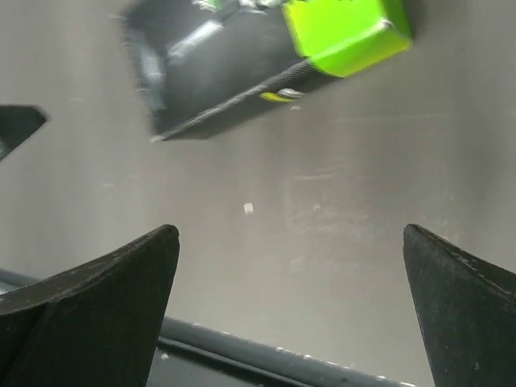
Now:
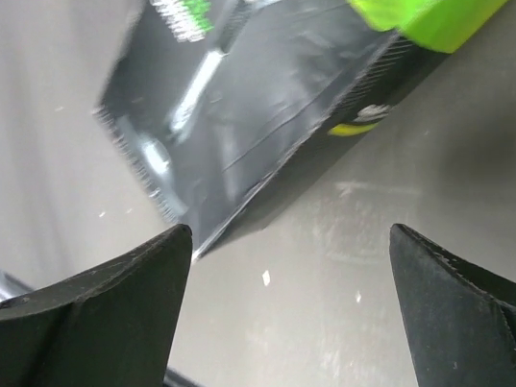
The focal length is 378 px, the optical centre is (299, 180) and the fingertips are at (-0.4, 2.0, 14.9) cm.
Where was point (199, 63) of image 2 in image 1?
[201, 24]
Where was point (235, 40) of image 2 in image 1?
[229, 22]
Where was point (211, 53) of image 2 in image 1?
[212, 21]
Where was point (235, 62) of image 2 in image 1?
[224, 35]
